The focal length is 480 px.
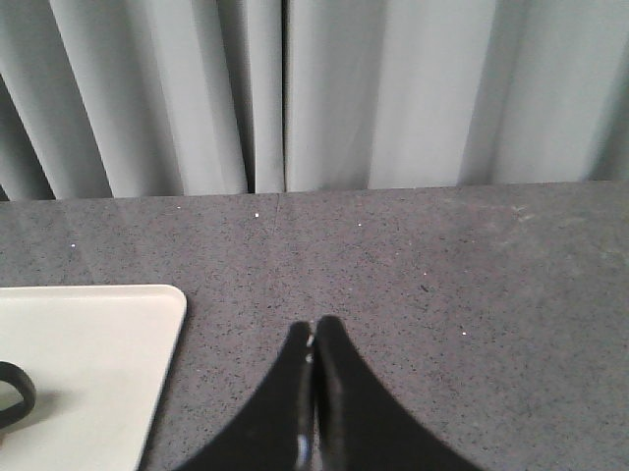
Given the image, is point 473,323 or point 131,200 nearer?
point 473,323

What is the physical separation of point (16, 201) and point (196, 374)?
0.419 m

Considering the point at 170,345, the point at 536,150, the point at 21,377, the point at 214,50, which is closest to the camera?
the point at 21,377

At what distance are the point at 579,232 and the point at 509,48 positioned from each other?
0.749 ft

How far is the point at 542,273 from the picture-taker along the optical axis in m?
0.517

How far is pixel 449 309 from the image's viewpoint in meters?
0.483

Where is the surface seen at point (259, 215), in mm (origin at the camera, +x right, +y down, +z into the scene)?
(-66, -11, 621)

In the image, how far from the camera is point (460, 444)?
0.374m

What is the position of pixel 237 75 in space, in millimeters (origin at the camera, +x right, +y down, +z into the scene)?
(-92, -186, 605)

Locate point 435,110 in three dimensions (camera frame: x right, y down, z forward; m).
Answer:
(0.155, -0.142, 0.607)

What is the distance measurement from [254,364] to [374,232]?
0.226 m

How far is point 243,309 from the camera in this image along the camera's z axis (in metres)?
0.494

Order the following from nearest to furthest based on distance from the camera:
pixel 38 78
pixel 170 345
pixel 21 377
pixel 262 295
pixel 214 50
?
1. pixel 21 377
2. pixel 170 345
3. pixel 262 295
4. pixel 214 50
5. pixel 38 78

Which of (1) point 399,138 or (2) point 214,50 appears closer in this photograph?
(2) point 214,50

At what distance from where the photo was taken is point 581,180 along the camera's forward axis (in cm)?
65.4

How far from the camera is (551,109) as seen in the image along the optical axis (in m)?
0.611

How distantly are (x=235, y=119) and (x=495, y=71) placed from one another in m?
0.320

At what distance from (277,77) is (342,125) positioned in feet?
0.354

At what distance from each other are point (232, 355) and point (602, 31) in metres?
0.526

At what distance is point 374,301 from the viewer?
495 mm

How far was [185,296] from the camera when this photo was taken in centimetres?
49.1

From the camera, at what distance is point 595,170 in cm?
65.3

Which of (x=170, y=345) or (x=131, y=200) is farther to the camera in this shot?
(x=131, y=200)
